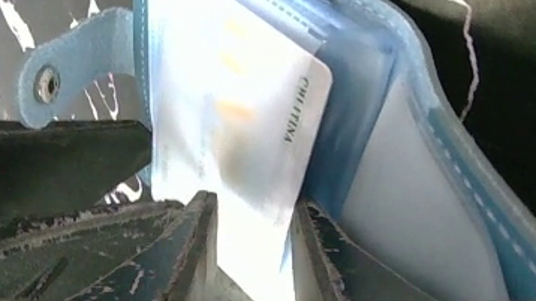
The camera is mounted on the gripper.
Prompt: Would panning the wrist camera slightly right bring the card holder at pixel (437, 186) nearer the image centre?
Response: Yes.

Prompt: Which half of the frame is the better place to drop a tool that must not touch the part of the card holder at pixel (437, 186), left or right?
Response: Left.

